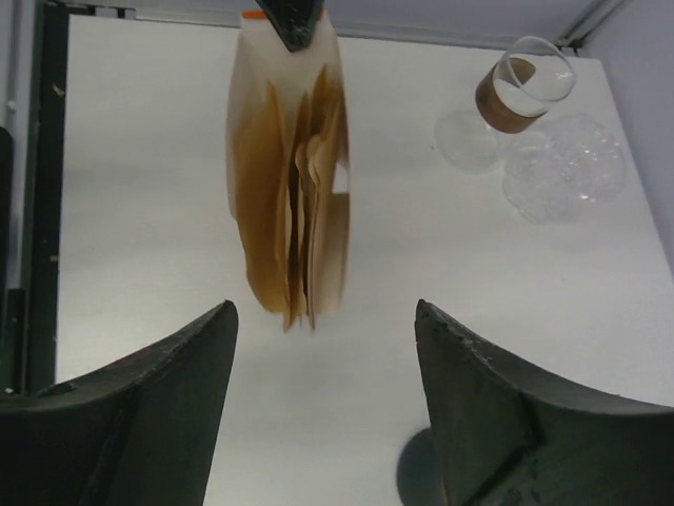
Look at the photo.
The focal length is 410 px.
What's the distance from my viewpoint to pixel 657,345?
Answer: 495 mm
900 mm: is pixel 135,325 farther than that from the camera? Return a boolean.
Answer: False
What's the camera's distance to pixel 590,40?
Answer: 635 mm
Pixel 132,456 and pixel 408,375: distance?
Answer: 365 mm
